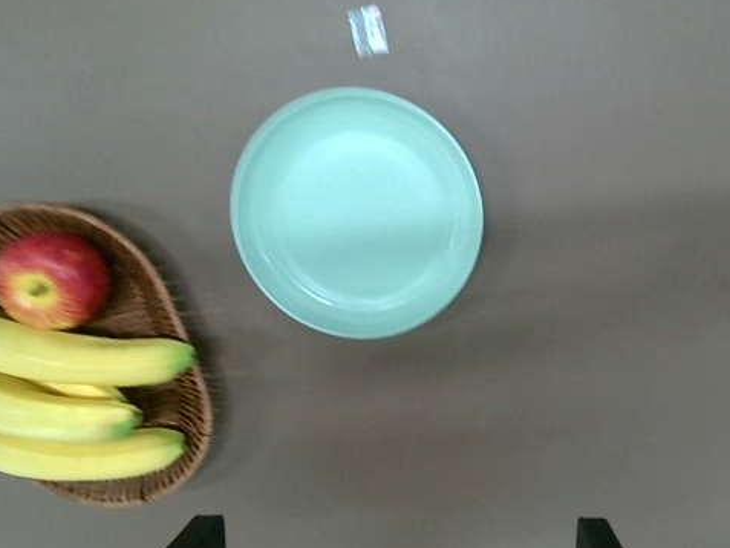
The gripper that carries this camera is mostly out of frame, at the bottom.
the brown wicker basket near (141, 309) separation from fingertips - 43.1 cm
horizontal and vertical end effector correction for the small pale scrap near (366, 22) - left 4.7 cm / up 25.1 cm
gripper tip distance to the plate near (360, 210) - 35.7 cm
camera depth of the red-yellow apple near (49, 276) - 44.0 cm
the red-yellow apple near (49, 276) lateral side relative to the gripper - left
